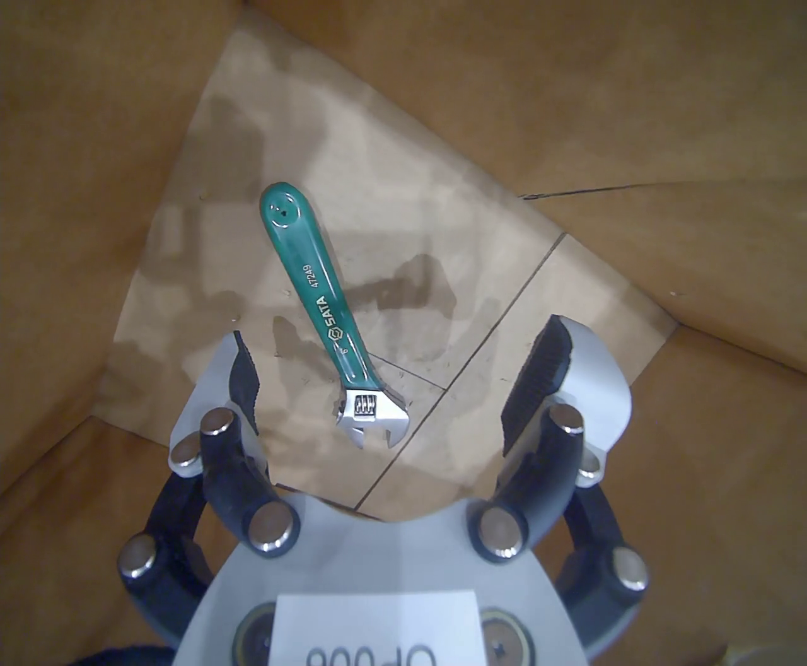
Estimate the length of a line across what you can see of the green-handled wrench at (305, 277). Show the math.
Real span: about 14.1 cm
Opposite edges: (264, 191), (377, 426)
Span in pixels = sqrt((377 - 264)^2 + (426 - 191)^2) = 261 px
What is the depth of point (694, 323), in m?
0.158
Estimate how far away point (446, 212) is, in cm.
14.7
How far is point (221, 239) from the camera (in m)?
0.141
